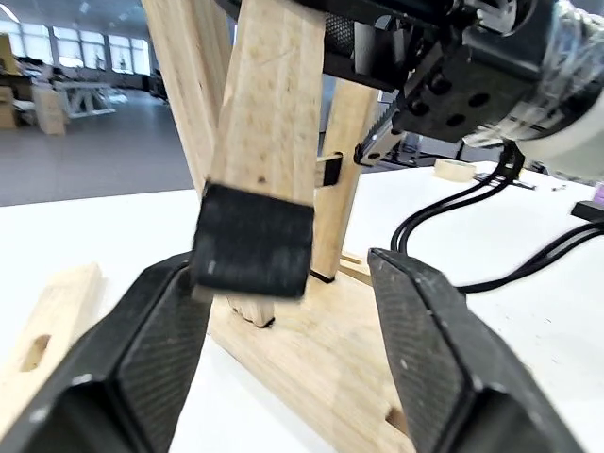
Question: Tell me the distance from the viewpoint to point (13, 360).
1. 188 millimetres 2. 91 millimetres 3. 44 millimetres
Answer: 1

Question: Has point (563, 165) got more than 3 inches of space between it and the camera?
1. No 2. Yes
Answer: 2

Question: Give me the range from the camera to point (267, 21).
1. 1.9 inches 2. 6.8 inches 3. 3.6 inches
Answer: 3

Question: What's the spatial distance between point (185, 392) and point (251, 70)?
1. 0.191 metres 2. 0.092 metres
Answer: 2

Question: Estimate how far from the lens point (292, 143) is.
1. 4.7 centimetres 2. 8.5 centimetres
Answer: 2

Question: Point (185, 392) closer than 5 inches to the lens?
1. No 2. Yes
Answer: 2

